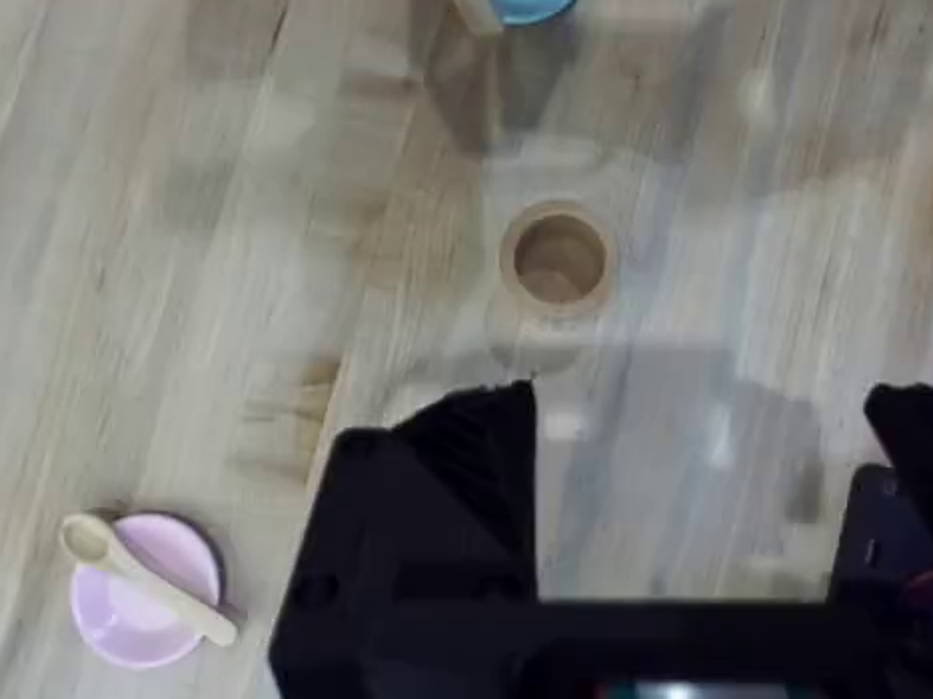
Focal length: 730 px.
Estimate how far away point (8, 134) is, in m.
0.420
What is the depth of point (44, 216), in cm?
41.4
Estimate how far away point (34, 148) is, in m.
0.419
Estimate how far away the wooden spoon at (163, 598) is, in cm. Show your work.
True size ≈ 10.7 cm
Opposite edges: (64, 518), (223, 646)
Size in the image = √((223 - 64)² + (646 - 518)²) = 204 px
Depth = focal length × true size / size in the image = 730 × 10.7 / 204 = 38.3 cm
